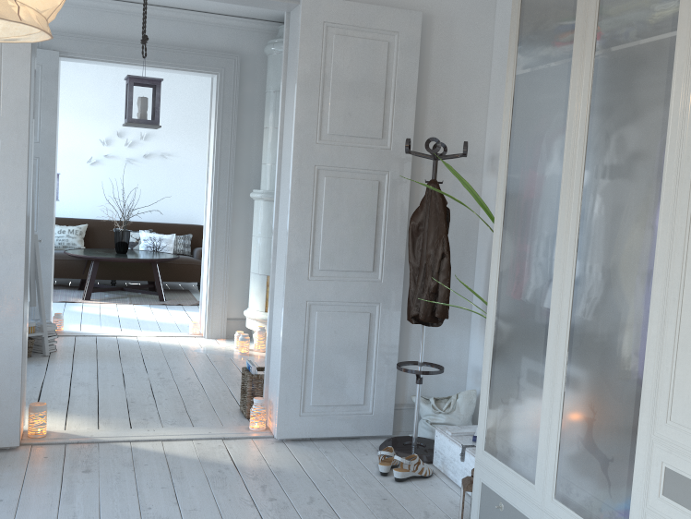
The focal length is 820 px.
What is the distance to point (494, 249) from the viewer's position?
2931 millimetres

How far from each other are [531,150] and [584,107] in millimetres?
3022

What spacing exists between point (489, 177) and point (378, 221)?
700 mm

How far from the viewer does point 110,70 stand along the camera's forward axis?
10.7 meters

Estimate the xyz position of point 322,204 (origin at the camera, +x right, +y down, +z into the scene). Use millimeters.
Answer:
(-121, -290, 4344)

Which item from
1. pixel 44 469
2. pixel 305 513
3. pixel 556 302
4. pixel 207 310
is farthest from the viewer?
pixel 207 310

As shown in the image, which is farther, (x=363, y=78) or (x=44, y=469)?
(x=363, y=78)

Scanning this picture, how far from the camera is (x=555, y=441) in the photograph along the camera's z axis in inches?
98.0

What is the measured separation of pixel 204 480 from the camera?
3751 millimetres

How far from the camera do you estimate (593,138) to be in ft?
15.7

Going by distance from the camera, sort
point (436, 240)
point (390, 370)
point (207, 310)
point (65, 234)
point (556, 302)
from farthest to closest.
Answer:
point (65, 234) → point (207, 310) → point (390, 370) → point (436, 240) → point (556, 302)

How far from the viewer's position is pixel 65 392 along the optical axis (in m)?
5.16

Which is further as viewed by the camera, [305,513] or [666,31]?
[666,31]

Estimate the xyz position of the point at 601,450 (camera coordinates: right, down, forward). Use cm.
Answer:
(134, 100, 425)

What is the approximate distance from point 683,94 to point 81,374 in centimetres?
468

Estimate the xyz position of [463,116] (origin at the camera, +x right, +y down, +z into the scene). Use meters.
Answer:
(0.67, -0.80, 4.62)

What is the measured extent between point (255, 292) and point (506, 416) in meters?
2.72

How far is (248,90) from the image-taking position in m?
7.27

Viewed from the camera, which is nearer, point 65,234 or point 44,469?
point 44,469

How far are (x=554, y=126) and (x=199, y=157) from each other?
6764 mm

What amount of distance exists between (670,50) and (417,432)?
2.59 meters

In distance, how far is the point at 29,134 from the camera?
398cm

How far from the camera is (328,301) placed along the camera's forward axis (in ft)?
14.4
